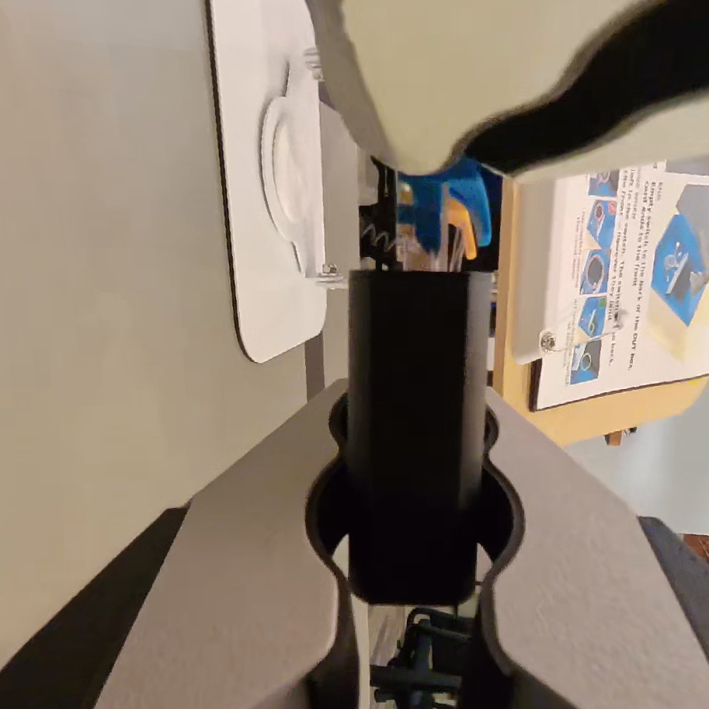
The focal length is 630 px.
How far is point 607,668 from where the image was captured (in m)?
0.06

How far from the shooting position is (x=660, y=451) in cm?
448.9

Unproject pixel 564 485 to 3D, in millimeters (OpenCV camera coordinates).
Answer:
(34, 21, 94)

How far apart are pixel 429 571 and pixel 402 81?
2.59 inches

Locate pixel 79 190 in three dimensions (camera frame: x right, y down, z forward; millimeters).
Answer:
(-97, -55, 249)

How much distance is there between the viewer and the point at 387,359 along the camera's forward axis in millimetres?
91

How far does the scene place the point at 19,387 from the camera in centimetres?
21.5

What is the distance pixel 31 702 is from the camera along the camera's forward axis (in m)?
0.07

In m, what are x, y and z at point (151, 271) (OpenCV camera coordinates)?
(-0.086, -0.032, 0.292)

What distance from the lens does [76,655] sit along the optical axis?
0.07 metres

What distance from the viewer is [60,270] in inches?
9.35

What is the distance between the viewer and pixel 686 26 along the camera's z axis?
0.07 meters

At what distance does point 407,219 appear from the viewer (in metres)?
0.11
